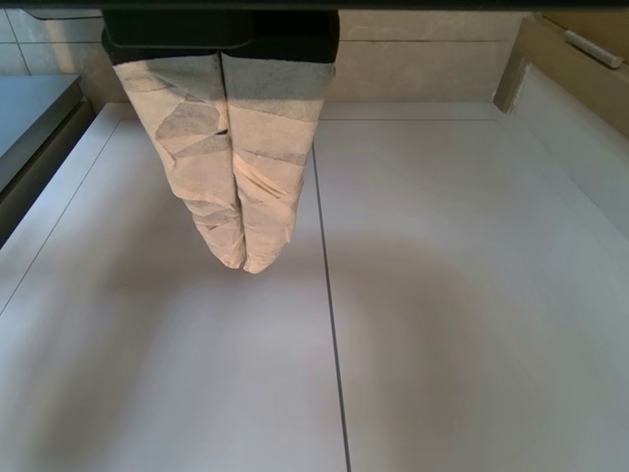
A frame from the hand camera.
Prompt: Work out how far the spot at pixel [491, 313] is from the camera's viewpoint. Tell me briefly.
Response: 56.7 centimetres from the camera.

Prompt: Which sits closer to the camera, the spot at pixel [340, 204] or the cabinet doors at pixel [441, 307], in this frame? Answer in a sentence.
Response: The cabinet doors at pixel [441, 307] are the nearer one.

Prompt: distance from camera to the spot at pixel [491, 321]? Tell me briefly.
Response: About 55.8 centimetres from the camera.

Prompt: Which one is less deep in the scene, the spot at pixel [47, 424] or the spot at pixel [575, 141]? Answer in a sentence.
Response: It looks like the spot at pixel [47, 424] is nearer.

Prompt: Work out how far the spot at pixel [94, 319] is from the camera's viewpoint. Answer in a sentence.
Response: I'd say 55.3 centimetres.

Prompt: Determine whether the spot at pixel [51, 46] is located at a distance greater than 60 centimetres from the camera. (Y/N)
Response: Y

